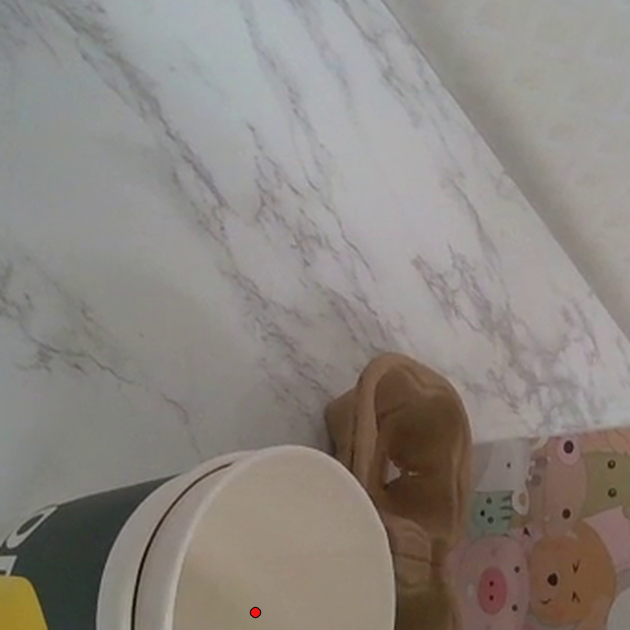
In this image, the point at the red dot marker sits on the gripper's left.
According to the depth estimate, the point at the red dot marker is 23.8 centimetres from the camera.
